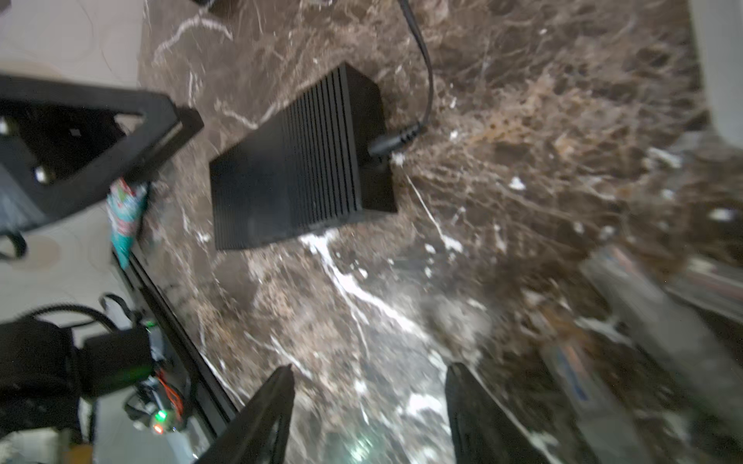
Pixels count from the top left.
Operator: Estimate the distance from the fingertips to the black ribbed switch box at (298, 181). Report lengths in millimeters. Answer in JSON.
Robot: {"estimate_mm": 95}
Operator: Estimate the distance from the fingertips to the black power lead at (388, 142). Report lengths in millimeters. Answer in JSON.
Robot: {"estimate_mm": 92}
